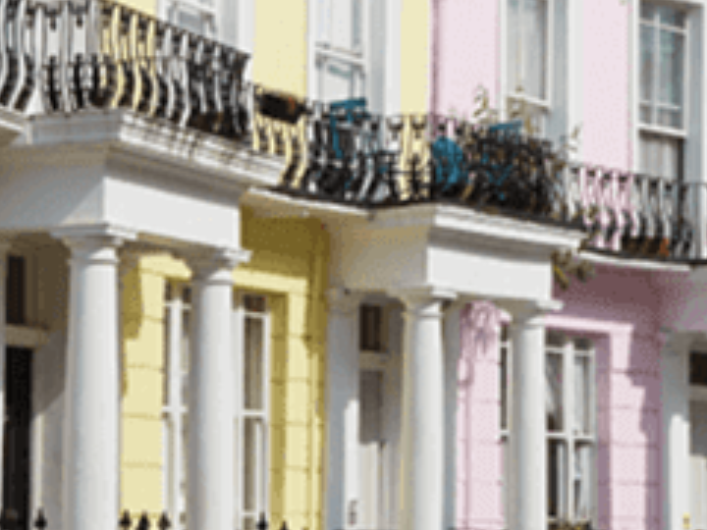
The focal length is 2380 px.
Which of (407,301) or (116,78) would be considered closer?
(116,78)

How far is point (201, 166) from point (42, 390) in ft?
6.72

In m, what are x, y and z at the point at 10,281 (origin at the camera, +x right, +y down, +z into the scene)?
(-2.25, 0.11, 15.54)

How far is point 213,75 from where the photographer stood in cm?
1525

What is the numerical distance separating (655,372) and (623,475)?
1102mm

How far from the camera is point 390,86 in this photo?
1880 centimetres

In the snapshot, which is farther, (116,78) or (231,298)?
(231,298)

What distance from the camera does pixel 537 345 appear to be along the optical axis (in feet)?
62.9

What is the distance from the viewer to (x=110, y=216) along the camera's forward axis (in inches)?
550

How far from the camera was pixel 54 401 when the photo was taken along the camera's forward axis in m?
15.7

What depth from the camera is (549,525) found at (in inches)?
813

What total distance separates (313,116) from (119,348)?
10.8 feet

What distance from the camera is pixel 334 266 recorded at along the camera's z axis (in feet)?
60.1

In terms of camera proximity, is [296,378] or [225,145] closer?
[225,145]

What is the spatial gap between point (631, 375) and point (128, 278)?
7293 millimetres

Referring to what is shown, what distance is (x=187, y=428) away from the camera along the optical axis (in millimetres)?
16452

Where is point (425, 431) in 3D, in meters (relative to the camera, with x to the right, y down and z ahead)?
(0.53, 1.23, 17.81)

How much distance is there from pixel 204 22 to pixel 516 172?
9.97 feet

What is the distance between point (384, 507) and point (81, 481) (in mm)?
5656

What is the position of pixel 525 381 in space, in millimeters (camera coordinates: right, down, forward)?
(1348, 913, 19064)

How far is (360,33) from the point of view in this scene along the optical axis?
18863 mm
